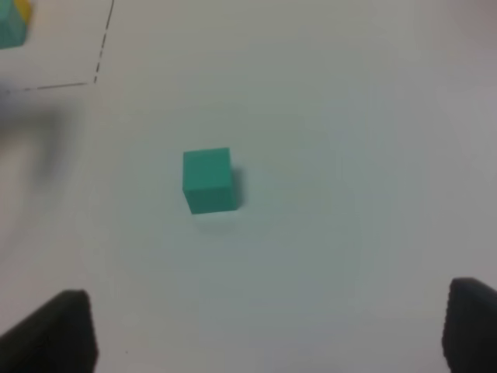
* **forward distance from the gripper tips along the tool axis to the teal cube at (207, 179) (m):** 0.264
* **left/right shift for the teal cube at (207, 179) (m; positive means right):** -0.030
